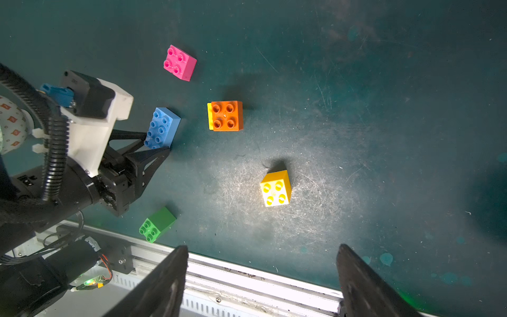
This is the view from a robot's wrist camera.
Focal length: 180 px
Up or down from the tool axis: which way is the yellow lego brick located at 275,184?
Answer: For pointing at the yellow lego brick located at 275,184, the required vertical shift in the gripper frame is down.
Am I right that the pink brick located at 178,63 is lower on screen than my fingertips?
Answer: No.
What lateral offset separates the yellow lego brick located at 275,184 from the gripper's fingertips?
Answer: 2.2 centimeters right to line up with the yellow lego brick located at 275,184.
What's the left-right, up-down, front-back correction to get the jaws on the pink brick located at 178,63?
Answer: To get to the pink brick located at 178,63: 11.2 centimeters left, 8.5 centimeters up and 21.2 centimeters forward.
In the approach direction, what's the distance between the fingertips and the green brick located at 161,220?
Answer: The green brick located at 161,220 is 16.5 centimeters ahead.
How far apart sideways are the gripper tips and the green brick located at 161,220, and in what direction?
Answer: My estimate is 16.9 centimeters left.
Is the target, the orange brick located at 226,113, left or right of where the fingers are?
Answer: Left for the orange brick located at 226,113.
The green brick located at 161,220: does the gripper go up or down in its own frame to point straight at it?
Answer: For pointing at the green brick located at 161,220, the required vertical shift in the gripper's frame is down.
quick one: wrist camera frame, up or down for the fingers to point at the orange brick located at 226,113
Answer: Move the hand up.
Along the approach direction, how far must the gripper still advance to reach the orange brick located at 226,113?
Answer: I'd say 14.0 centimeters.
